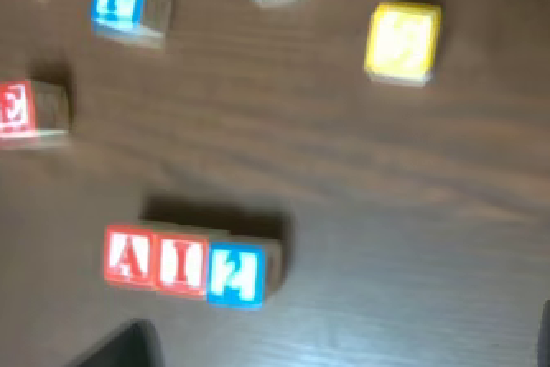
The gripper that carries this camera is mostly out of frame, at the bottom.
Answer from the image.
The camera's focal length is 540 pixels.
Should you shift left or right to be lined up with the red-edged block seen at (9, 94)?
Pretty sure it's left.
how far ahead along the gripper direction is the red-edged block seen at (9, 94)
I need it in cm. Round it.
Around 21 centimetres forward.
